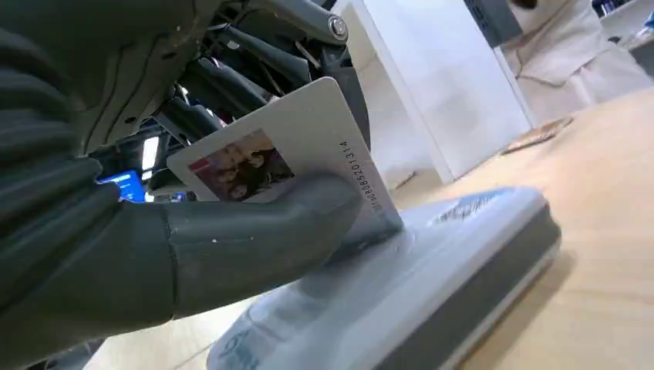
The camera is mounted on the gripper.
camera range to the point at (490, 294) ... 9.3cm
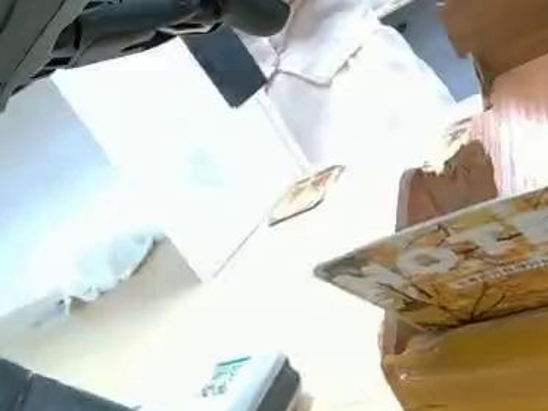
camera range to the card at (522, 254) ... 9.8cm
